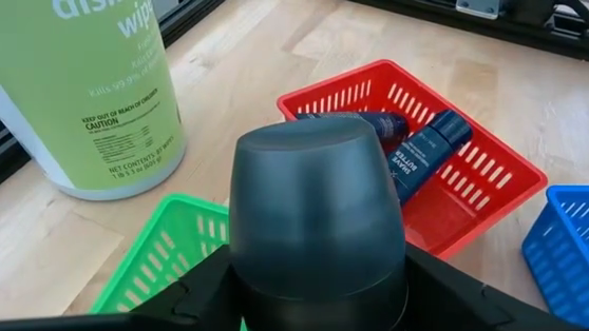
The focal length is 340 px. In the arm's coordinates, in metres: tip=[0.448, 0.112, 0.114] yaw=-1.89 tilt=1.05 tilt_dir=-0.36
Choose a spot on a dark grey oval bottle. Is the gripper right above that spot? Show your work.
Dark grey oval bottle: pixel (317, 190)
Spot straight below the gripper: (321, 252)
Offset right in the image: about -0.007 m
Offset up in the image: about -0.009 m (measured in the arm's xy plane; from this camera angle, the point appears above the landing spot)
Image right, in the arm's axes = (cos(yaw), sin(yaw)) = (cos(-1.89), sin(-1.89)) = (-0.314, -0.949)
Image up, in the arm's axes = (-sin(yaw), cos(yaw)) = (0.949, -0.314)
Move = offset right * image right + offset up * image up = -0.007 * (-0.314, -0.949) + (-0.009) * (0.949, -0.314) = (-0.006, 0.009) m
New position = tip + move = (0.448, 0.112) + (-0.006, 0.009) = (0.442, 0.121) m
Length of the move = sqrt((-0.006)^2 + 0.009^2) = 0.011 m
Lined up (within 0.02 m)? 0.011 < 0.02, so yes
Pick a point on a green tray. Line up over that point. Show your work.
Green tray: pixel (155, 263)
Spot straight below the gripper: (321, 252)
Offset right in the image: about -0.079 m
Offset up in the image: about 0.036 m (measured in the arm's xy plane; from this camera angle, the point appears below the landing spot)
Image right, in the arm's axes = (cos(yaw), sin(yaw)) = (cos(-1.89), sin(-1.89)) = (-0.314, -0.949)
Image up, in the arm's axes = (-sin(yaw), cos(yaw)) = (0.949, -0.314)
Move = offset right * image right + offset up * image up = -0.079 * (-0.314, -0.949) + 0.036 * (0.949, -0.314) = (0.059, 0.064) m
New position = tip + move = (0.448, 0.112) + (0.059, 0.064) = (0.507, 0.176) m
Length of the move = sqrt(0.059^2 + 0.064^2) = 0.087 m
Lined up before the move (within 0.02 m)? 0.087 >= 0.02, so no
